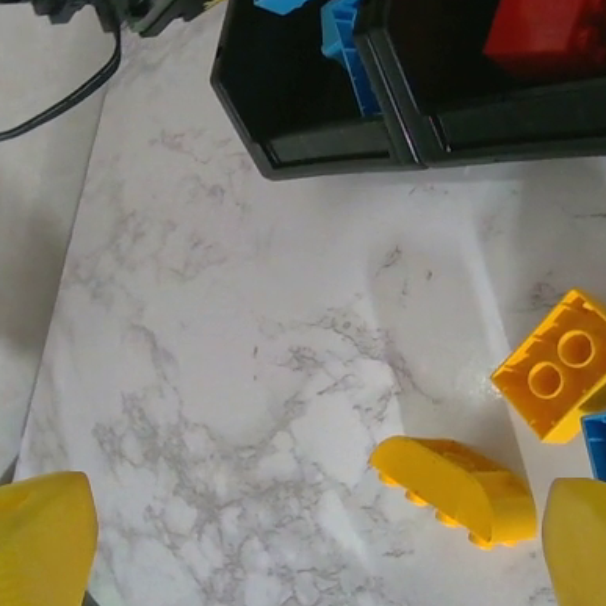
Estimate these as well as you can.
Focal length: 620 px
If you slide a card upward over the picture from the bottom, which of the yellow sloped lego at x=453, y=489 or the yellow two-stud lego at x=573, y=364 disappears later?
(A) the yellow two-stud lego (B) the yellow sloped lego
A

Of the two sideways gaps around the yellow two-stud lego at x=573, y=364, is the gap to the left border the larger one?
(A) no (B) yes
B

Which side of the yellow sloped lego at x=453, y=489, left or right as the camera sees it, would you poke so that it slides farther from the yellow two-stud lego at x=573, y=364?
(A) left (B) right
B

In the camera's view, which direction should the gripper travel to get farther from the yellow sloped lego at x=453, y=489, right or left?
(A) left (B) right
A

